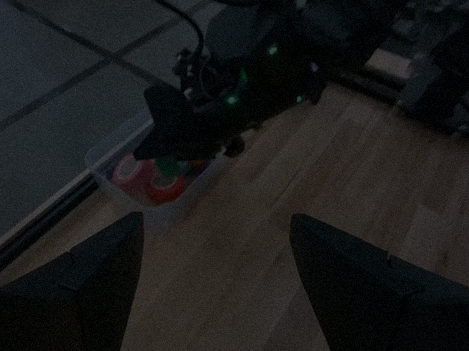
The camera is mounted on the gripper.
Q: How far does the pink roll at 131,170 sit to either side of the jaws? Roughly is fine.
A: 10 centimeters left.
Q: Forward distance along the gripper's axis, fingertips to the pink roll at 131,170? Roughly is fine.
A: 36 centimeters.
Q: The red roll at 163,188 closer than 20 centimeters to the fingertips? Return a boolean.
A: False
